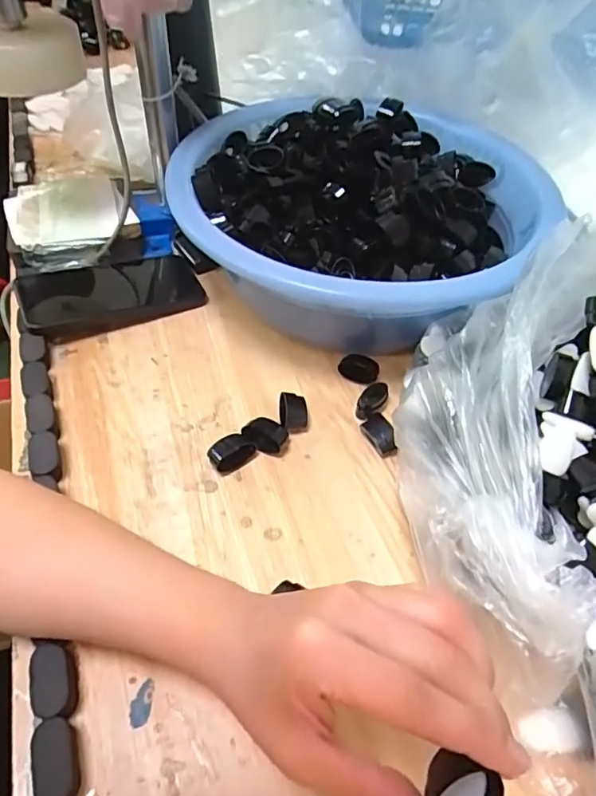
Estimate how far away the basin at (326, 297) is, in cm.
50.6
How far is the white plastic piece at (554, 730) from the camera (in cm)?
27.7
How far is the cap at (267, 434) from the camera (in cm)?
39.8
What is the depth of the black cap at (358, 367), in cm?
44.8
